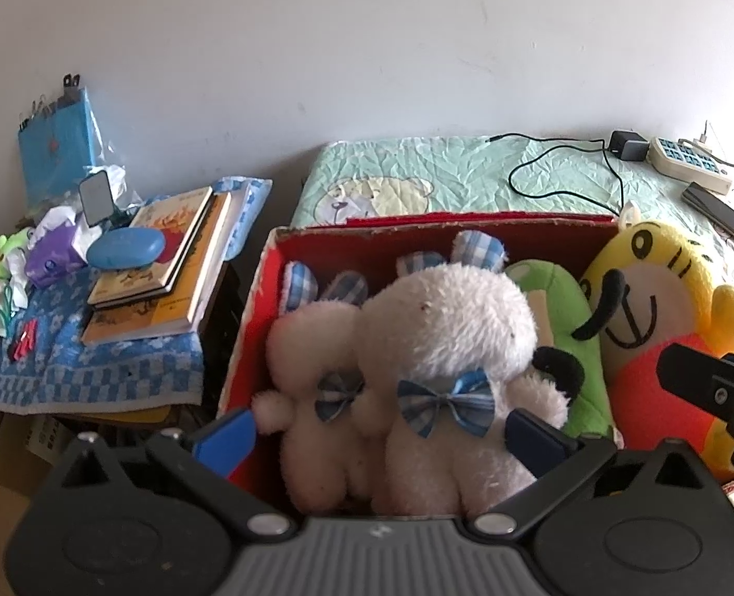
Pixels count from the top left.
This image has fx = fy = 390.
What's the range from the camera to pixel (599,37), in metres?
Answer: roughly 0.422 m
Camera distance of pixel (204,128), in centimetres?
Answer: roughly 59.2 cm
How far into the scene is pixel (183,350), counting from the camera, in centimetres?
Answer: roughly 37.2 cm
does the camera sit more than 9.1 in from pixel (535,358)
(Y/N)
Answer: N
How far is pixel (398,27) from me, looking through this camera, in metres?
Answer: roughly 0.466 m
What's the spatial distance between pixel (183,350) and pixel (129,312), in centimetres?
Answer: roughly 11.4 cm
